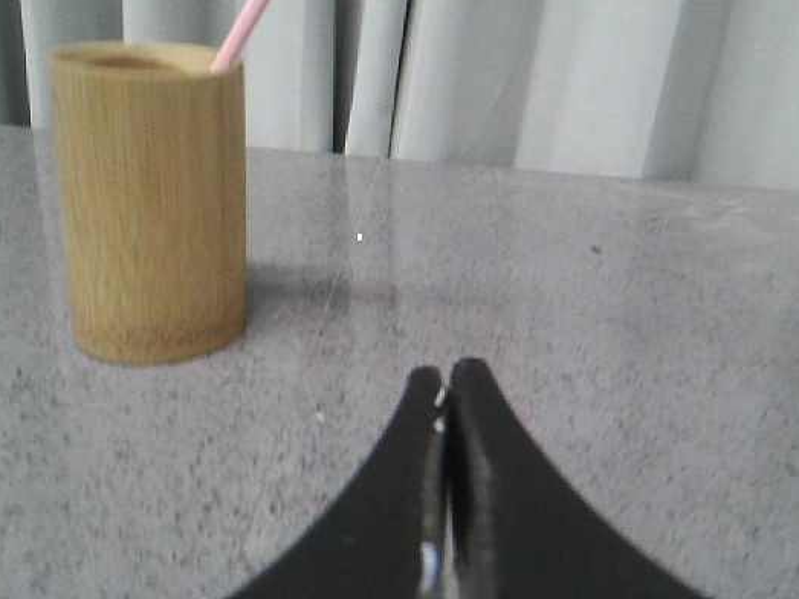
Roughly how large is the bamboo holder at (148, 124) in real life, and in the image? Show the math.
True size ≈ 15.0 cm
Edges: (146, 45), (154, 363)
Size in the image = √((154 - 146)² + (363 - 45)²) = 318 px
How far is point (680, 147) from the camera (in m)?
0.703
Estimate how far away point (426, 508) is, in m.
0.075
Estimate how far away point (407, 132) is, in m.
0.684
